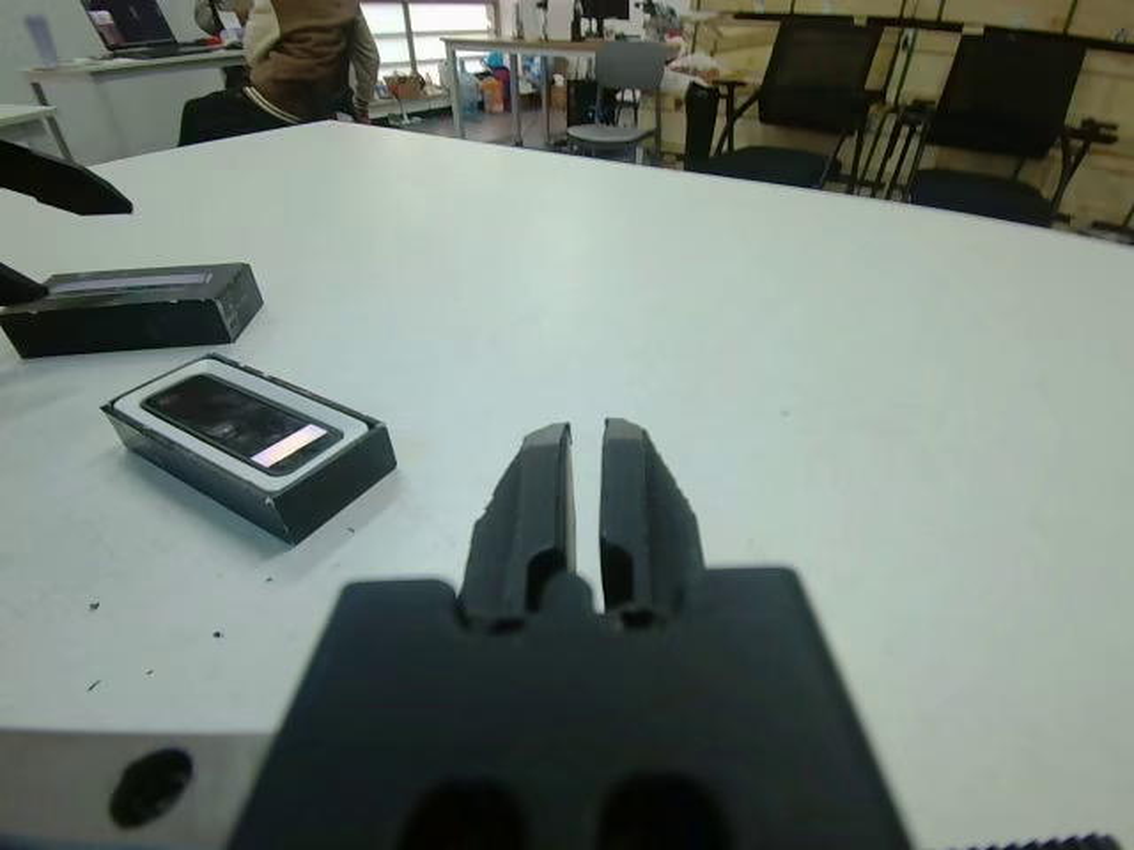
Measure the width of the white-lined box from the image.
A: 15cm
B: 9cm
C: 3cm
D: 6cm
D
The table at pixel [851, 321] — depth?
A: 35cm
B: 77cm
A
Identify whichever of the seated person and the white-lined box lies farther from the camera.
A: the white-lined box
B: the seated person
B
